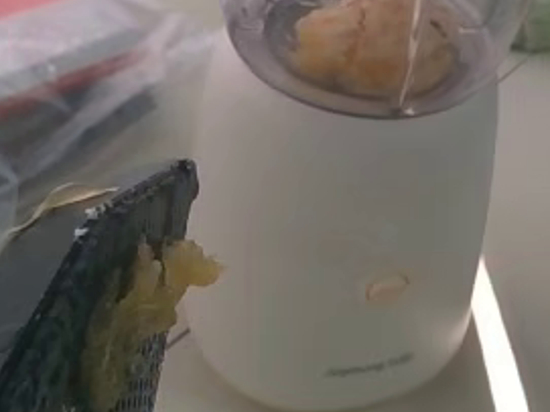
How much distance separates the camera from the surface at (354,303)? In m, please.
0.313 m
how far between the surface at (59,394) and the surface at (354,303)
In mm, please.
249 mm
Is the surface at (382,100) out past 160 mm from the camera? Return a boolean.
True
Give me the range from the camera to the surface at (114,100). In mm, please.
443 mm
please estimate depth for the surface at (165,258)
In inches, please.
3.7 in
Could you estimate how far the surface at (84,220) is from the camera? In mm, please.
80 mm
